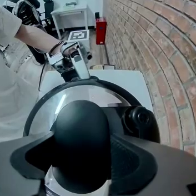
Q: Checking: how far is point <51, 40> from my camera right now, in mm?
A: Looks like 243 mm.
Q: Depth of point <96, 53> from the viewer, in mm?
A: The depth is 1598 mm.
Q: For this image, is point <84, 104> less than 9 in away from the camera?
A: yes
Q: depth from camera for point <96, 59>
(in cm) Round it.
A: About 153 cm from the camera.
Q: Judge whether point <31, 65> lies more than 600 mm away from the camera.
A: yes
